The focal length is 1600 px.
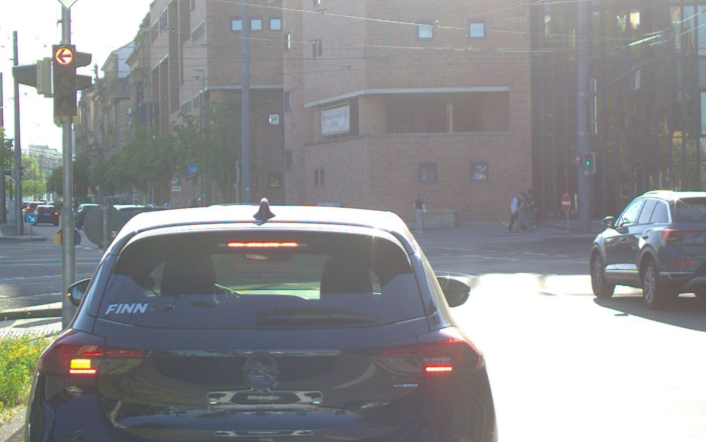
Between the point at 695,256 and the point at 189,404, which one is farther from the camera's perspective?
the point at 695,256

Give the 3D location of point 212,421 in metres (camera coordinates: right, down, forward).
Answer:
(-0.47, 0.67, 5.38)

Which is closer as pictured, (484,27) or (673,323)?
(673,323)

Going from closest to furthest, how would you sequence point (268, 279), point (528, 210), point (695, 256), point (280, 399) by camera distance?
1. point (280, 399)
2. point (268, 279)
3. point (695, 256)
4. point (528, 210)

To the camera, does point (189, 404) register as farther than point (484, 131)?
No

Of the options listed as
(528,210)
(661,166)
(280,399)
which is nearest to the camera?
(280,399)

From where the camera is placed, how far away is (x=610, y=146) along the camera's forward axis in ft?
248

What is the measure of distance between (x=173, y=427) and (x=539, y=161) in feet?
229

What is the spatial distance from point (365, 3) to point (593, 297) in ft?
180

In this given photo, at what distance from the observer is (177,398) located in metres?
5.36

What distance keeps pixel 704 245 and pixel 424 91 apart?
55.7 m

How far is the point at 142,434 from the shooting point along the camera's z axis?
5.22 m

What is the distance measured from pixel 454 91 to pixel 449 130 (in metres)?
2.67

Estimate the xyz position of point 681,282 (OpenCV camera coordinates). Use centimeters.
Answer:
(421, 78, 2046)

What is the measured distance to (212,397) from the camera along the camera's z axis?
5.35 m

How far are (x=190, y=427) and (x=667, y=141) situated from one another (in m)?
75.6

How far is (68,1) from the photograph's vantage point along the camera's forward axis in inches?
725

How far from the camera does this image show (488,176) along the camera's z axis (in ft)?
247

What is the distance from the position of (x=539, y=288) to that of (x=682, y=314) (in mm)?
5681

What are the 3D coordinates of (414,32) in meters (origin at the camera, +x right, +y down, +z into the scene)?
(2.89, -8.75, 74.54)

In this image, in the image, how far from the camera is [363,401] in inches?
209

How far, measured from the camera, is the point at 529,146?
244 feet

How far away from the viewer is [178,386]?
17.5ft
